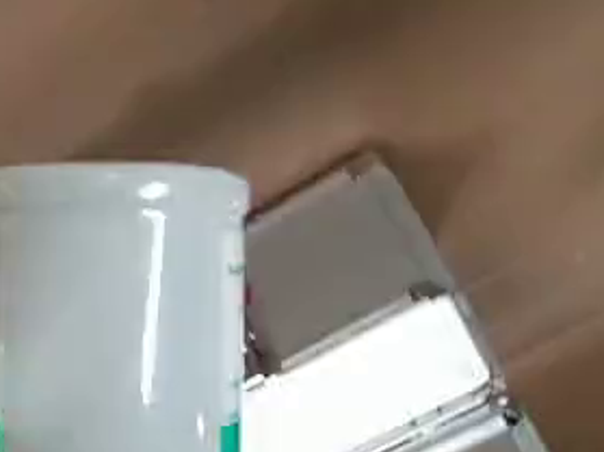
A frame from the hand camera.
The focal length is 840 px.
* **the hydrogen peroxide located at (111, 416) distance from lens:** 11.8 centimetres
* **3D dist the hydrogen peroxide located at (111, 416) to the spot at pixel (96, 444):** 0.5 centimetres
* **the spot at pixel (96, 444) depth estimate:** 11.7 centimetres
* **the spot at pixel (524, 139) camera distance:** 59.6 centimetres
